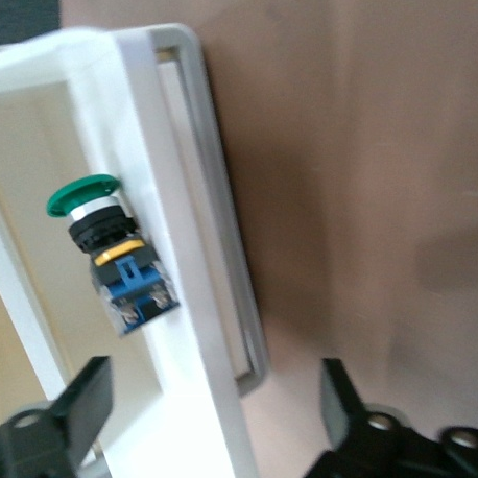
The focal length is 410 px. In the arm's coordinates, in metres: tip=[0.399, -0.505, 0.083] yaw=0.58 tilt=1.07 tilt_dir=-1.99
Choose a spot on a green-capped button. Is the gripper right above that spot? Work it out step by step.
Green-capped button: pixel (90, 188)
Spot straight below the gripper: (368, 297)
Error right in the picture: about -0.107 m
Error up in the picture: about 0.048 m
Picture right, in the arm's axes = (cos(yaw), sin(yaw)) = (cos(0.58), sin(0.58)) = (0.836, 0.548)
Picture up, in the arm's axes = (-sin(yaw), cos(yaw)) = (-0.548, 0.836)
Move = error right * picture right + error up * picture up = -0.107 * (0.836, 0.548) + 0.048 * (-0.548, 0.836) = (-0.116, -0.019) m
New position = tip + move = (0.399, -0.505) + (-0.116, -0.019) = (0.283, -0.524) m
Length of the move = sqrt((-0.116)^2 + (-0.019)^2) = 0.118 m
Lined up (within 0.02 m)? 0.118 >= 0.02, so no
